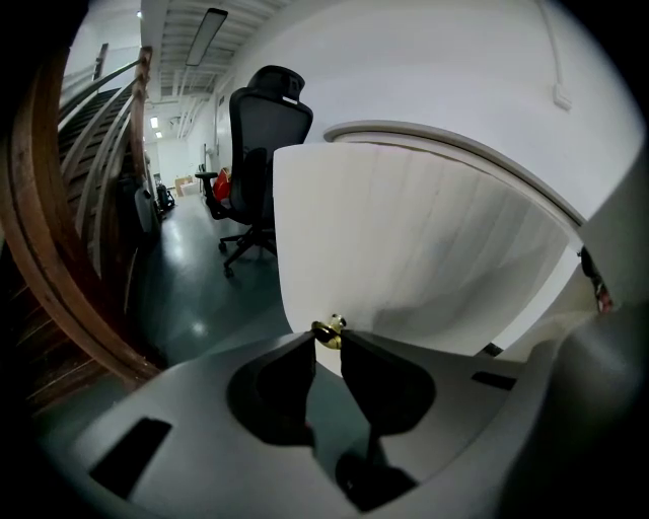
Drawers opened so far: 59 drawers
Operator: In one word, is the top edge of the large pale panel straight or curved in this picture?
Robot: Curved
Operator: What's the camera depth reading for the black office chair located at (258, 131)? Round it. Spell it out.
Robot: Fifty-seven centimetres.
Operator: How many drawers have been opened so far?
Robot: So far, 59 drawers have been opened.
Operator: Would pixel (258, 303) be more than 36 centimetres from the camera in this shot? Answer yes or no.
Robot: Yes.
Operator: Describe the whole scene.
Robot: A wide-angle camera looks past a gripper with two dark fingers, which are at a small shiny gold-coloured object by a pale panel. Behind it, a black office chair stands on a smooth, dark floor beside a white wall. A brown wooden structure is on the left, and a light hangs from the white ceiling.
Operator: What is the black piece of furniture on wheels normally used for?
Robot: Sitting on
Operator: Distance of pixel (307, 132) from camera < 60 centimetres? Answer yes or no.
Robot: No.
